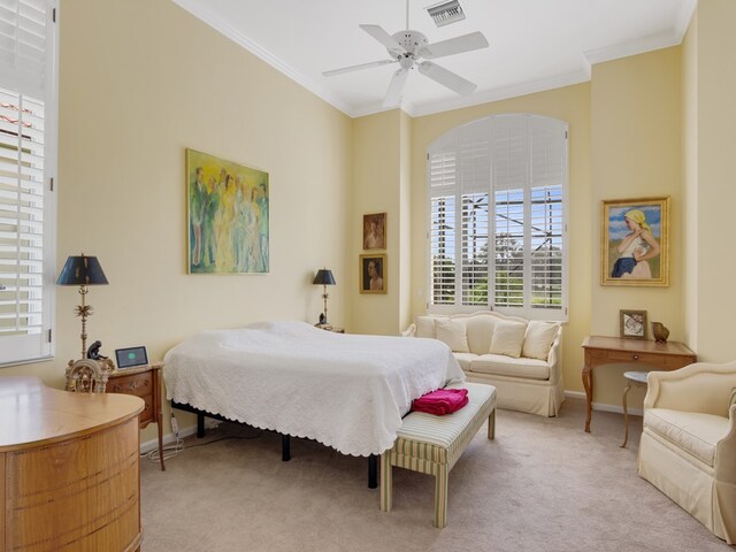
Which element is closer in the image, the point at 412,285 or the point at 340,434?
the point at 340,434

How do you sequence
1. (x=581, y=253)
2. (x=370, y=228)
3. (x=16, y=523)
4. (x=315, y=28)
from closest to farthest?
(x=16, y=523) → (x=315, y=28) → (x=581, y=253) → (x=370, y=228)

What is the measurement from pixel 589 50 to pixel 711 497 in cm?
434

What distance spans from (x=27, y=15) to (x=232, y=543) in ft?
11.6

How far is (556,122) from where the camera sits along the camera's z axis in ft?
17.2

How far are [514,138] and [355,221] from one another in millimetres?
2450

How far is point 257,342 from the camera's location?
3.68 meters

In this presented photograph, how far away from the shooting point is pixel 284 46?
4520 millimetres

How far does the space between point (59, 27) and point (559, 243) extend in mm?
5232

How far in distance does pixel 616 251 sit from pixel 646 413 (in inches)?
80.7

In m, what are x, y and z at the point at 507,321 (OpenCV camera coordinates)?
(1.74, 0.57, 5.22)

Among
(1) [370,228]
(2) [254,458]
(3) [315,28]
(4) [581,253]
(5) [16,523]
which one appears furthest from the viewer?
(1) [370,228]

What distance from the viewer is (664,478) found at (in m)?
2.76

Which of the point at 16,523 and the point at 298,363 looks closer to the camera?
the point at 16,523

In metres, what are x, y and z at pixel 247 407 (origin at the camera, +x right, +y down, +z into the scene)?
(-0.90, 0.99, 3.13)

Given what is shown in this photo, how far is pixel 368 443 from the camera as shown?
2.60 metres

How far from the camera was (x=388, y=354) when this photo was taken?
320cm

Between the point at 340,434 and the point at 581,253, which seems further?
the point at 581,253

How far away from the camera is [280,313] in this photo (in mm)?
4902

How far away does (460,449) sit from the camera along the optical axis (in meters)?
2.73

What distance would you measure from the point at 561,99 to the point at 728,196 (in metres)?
2.50

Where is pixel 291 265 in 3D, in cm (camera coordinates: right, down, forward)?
(-93, -13, 509)

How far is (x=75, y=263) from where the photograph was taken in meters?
2.69
